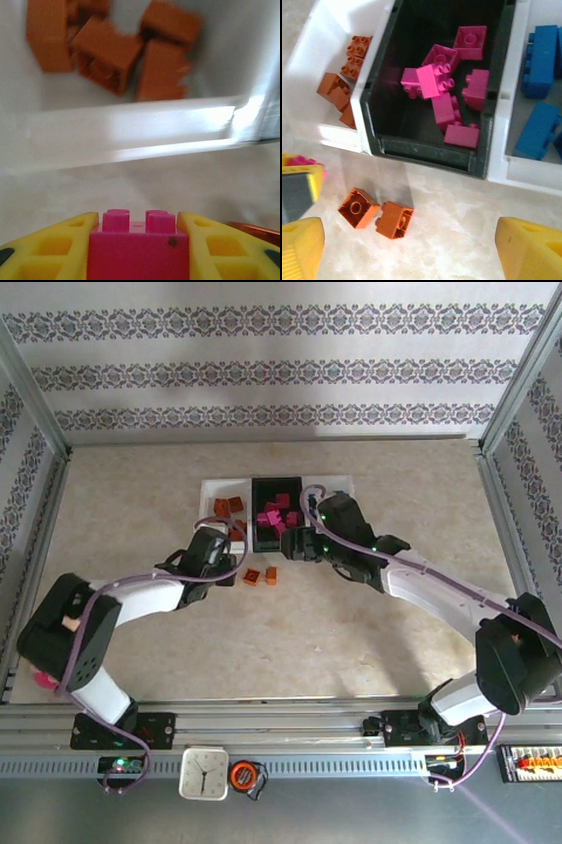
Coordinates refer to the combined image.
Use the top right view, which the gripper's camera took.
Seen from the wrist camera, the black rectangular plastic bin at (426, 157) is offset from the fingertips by 1.7 centimetres right.
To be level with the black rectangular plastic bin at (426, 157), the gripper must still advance 12.5 centimetres.
